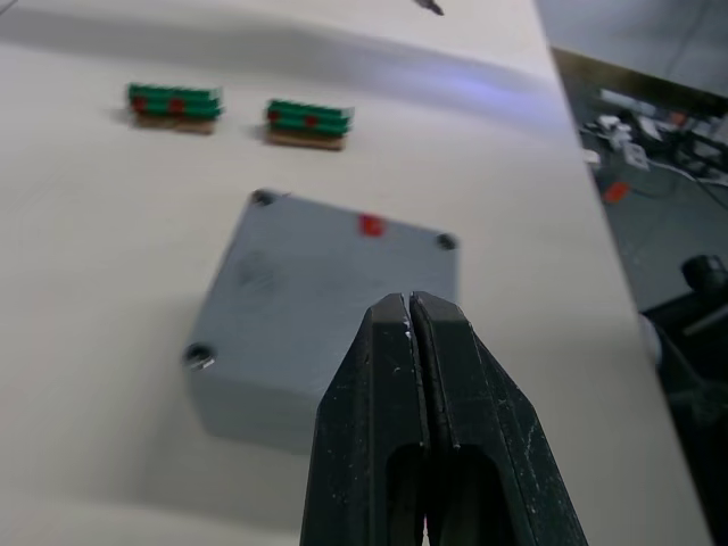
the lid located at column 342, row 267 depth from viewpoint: 13.8 centimetres
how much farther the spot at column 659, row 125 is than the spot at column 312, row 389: 130.2 centimetres
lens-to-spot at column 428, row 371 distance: 6.7 centimetres
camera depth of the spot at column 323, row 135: 24.6 centimetres
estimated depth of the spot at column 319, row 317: 12.5 centimetres
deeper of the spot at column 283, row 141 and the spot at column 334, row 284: The spot at column 283, row 141
